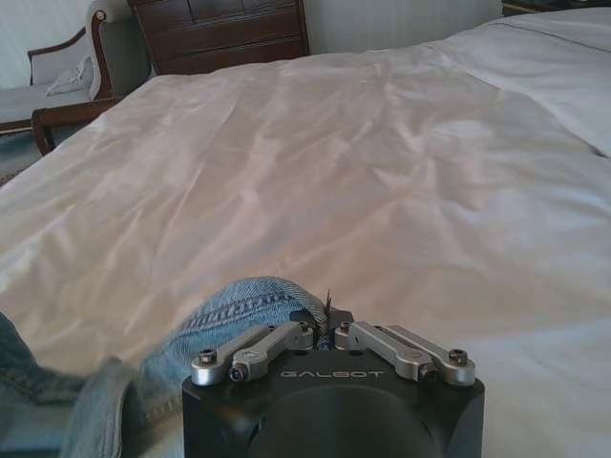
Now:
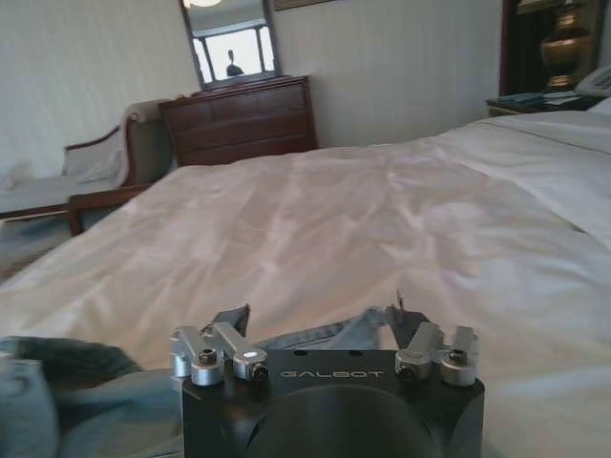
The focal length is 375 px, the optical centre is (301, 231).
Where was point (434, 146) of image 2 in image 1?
[439, 52]
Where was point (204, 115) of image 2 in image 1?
[181, 14]
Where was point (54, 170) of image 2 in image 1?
[19, 80]
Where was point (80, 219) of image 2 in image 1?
[50, 137]
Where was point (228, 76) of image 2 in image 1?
out of view
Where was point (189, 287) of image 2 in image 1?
[160, 219]
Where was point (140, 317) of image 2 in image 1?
[107, 253]
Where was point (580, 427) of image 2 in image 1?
[588, 389]
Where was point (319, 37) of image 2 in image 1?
out of view
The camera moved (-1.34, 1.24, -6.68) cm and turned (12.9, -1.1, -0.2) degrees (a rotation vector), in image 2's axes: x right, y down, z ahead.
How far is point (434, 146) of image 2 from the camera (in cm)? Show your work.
Match in image 1: (439, 52)
Lens distortion: small
Without the rotation = (439, 52) rotated by (-12.9, 1.1, 0.2) degrees = (437, 147)
Shift in x = 437 - 434 = 3 px, too small to triangulate
Depth ≈ 128.2 cm
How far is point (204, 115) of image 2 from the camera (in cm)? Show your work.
Match in image 1: (181, 14)
Lens distortion: small
Without the rotation = (181, 14) rotated by (-12.9, 1.1, 0.2) degrees = (200, 116)
Shift in x = 200 - 204 = -4 px, too small to triangulate
Depth ≈ 285.5 cm
